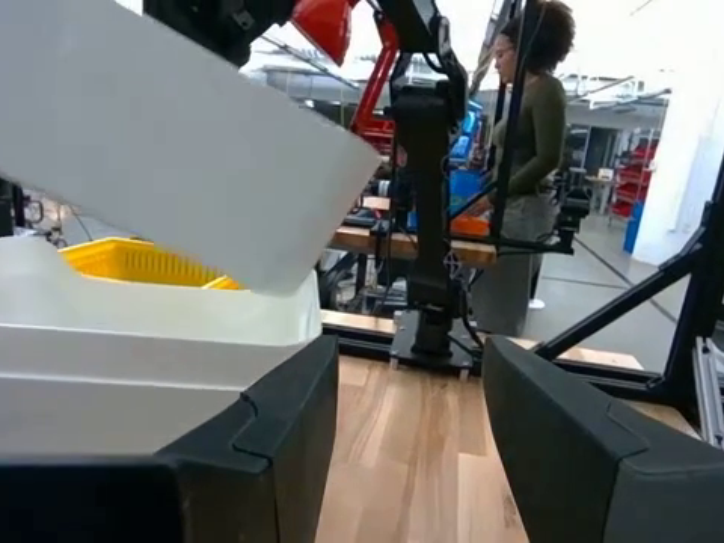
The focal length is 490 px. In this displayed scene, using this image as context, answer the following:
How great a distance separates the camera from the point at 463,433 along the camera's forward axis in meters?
0.587

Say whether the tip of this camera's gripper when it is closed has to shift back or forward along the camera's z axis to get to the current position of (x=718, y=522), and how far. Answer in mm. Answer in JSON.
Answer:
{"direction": "back", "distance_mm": 66}

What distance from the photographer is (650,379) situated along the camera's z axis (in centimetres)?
72.1

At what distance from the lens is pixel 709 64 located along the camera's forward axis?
403.1 centimetres

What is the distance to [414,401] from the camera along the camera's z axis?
0.648m

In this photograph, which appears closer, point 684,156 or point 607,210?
point 684,156

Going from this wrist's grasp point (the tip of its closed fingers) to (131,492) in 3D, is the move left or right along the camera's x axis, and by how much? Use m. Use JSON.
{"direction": "left", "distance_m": 0.029}

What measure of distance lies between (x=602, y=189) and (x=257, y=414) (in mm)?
5898

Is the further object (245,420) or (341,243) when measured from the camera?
(341,243)

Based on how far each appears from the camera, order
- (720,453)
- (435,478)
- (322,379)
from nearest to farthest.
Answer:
(720,453), (322,379), (435,478)

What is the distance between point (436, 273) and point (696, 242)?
1.146 ft

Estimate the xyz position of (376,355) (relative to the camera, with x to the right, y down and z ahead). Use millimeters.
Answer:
(23, 131, 764)

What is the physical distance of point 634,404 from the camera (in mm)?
683

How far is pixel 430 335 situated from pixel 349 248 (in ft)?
3.425

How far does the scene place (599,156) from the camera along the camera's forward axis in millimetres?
5139

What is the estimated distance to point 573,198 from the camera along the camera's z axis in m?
1.617

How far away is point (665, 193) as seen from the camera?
171.75 inches

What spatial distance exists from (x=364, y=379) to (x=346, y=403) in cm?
7.3

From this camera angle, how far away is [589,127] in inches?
198.71

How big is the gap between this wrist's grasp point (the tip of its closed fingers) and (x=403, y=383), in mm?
607

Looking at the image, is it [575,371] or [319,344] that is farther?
[575,371]

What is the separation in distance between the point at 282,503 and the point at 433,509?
17.84 inches

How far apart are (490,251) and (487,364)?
160.1 cm

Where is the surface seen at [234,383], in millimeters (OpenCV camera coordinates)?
(-52, 46, 200)

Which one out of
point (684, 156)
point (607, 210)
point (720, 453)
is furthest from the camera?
point (607, 210)

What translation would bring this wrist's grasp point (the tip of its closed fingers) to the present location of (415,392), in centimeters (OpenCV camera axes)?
(6.2, 14.8, 56.2)

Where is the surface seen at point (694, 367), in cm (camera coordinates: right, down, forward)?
(46.0, 13.2, 65.5)
